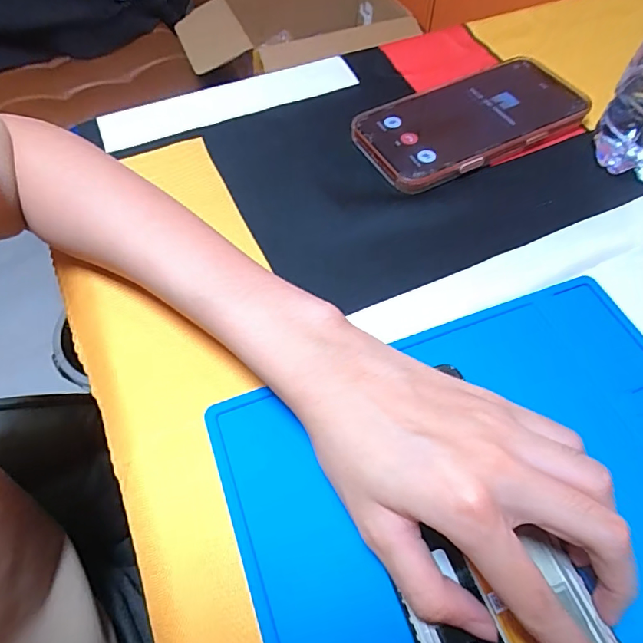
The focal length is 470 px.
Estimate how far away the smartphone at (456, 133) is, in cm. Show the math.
Opposite edges: (369, 160), (574, 88)
Physical size across the view ≈ 15.9 cm
Size in the image = √((574 - 369)² + (160 - 88)²) = 217 px
Depth = focal length × physical size / size in the image = 470 × 15.9 / 217 = 34.4 cm
